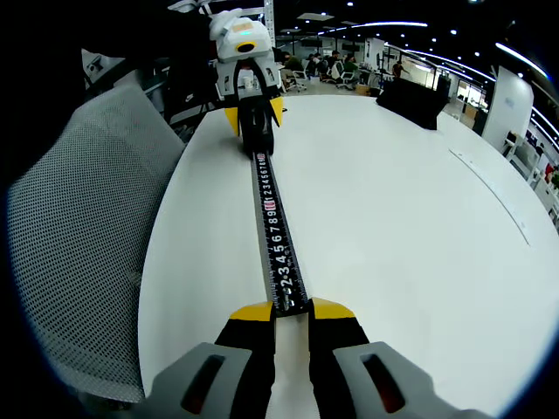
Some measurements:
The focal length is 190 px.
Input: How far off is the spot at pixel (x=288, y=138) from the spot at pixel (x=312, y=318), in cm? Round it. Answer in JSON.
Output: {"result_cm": 29}
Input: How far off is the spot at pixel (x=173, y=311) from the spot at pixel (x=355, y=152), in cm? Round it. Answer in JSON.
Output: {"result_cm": 31}
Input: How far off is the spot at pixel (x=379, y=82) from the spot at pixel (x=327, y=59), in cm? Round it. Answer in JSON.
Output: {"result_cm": 150}
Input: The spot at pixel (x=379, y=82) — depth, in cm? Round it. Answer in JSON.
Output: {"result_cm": 340}
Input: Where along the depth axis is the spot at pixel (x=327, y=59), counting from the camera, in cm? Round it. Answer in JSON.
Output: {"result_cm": 356}
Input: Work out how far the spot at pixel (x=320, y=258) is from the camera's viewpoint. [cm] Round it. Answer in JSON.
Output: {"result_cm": 15}
